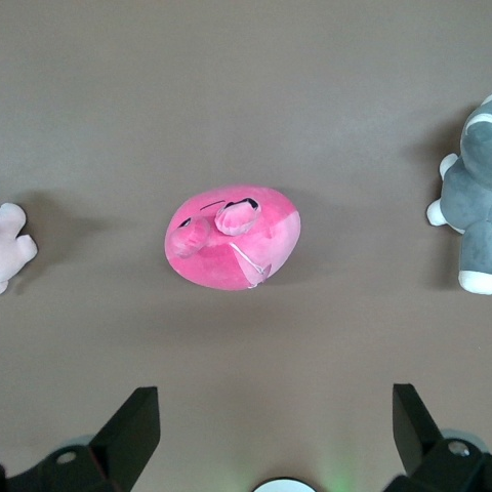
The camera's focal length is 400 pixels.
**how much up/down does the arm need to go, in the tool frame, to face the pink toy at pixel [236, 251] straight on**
up by 16 mm

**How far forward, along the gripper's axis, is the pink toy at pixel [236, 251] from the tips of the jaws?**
333 mm

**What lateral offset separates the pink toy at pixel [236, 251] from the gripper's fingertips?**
left by 68 mm

